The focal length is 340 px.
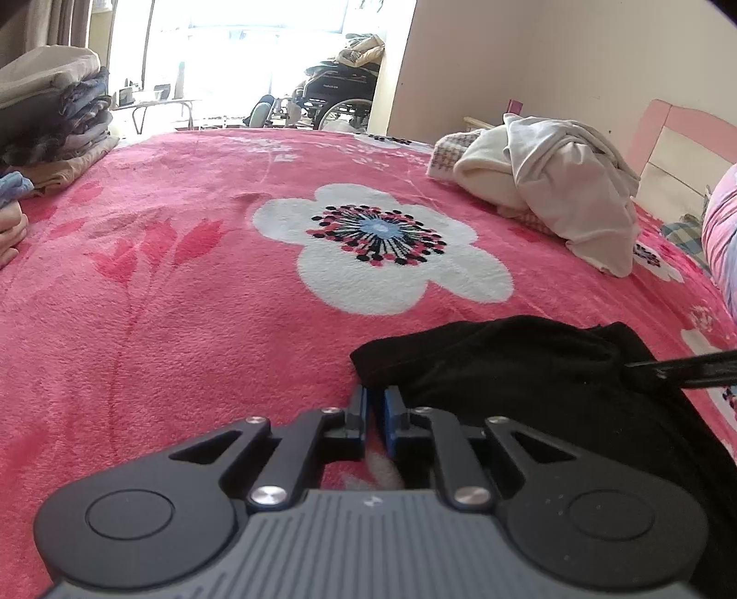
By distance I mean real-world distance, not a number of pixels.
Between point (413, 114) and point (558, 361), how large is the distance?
5.427 ft

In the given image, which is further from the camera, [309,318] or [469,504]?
[309,318]

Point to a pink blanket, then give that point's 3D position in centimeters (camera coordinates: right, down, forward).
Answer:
(194, 295), at (-11.3, -1.3, 19.9)

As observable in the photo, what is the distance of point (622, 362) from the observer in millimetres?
188

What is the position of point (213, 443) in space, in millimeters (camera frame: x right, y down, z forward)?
(-42, 34, 79)

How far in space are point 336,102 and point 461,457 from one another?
212.9cm

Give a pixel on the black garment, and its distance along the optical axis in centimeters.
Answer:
(530, 364), 17.5 centimeters

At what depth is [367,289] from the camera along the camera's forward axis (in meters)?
0.237

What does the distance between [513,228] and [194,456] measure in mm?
450

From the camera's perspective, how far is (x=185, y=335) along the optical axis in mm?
172

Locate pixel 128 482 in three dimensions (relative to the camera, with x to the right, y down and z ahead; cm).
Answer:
(-5.3, 3.6, 5.4)

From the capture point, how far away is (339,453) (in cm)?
10.0

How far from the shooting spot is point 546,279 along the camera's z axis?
0.307 meters

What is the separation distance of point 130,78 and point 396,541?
2525 mm

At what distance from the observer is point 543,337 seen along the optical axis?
195 millimetres

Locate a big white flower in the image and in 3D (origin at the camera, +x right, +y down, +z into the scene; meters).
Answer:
(383, 249), at (0.009, -0.056, 0.286)

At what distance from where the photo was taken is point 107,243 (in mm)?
227

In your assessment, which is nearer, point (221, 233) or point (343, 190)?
point (221, 233)

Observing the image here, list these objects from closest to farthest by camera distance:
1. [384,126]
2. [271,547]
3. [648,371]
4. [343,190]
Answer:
[271,547], [648,371], [343,190], [384,126]

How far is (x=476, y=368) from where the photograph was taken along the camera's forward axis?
0.553 feet
